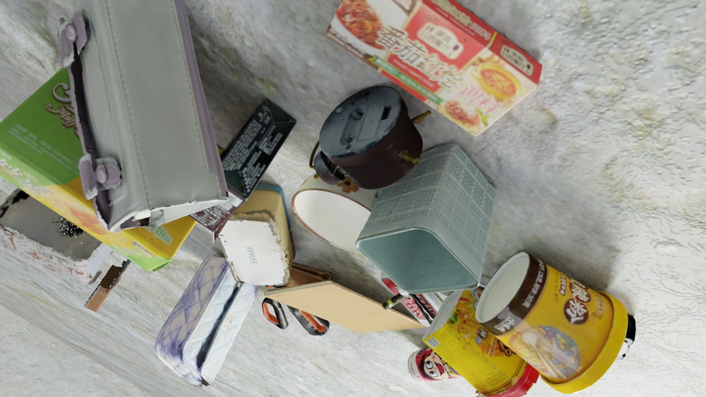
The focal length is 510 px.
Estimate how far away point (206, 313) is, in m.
0.797
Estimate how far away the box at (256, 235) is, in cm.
67.9
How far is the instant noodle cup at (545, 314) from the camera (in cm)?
54.8
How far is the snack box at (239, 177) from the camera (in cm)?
53.8
